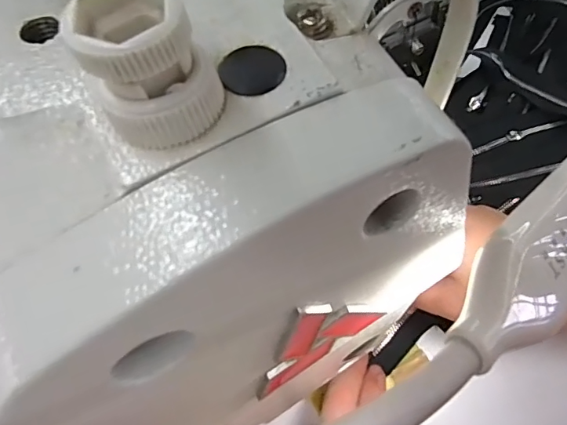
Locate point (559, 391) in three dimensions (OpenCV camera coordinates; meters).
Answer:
(0.167, 0.107, 0.284)

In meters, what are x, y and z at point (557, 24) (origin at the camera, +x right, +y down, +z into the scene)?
(0.259, -0.178, 0.406)

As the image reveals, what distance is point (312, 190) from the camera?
8.4 cm

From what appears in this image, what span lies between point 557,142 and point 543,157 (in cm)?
1.8

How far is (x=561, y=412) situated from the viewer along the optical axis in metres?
0.286

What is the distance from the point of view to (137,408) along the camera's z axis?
10.5 cm

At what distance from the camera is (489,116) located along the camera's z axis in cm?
34.3

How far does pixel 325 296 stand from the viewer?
0.114m

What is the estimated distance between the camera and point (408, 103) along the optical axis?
0.329 ft

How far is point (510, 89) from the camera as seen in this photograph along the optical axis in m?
0.350

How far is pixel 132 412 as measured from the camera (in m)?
0.105

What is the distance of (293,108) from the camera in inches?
3.56

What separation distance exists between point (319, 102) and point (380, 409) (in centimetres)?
6.0

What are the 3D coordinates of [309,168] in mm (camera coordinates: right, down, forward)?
(5, -8, 86)
